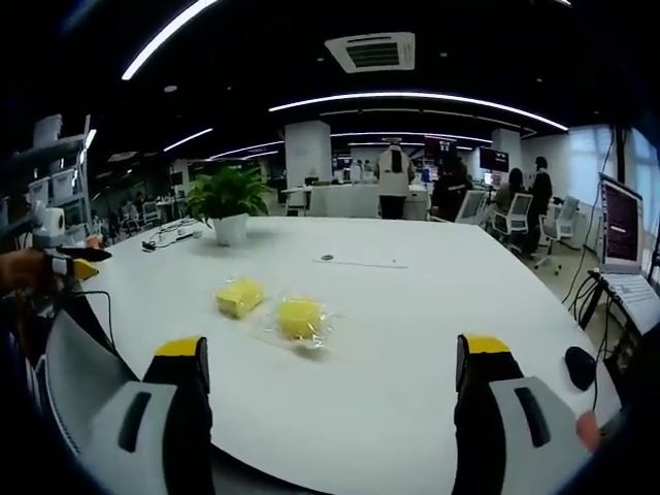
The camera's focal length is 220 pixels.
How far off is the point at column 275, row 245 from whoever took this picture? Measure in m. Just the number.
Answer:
0.812
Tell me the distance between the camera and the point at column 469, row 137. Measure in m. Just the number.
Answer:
4.282
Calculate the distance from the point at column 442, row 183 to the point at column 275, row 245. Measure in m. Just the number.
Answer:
1.758
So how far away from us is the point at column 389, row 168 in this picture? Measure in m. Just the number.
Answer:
2.476
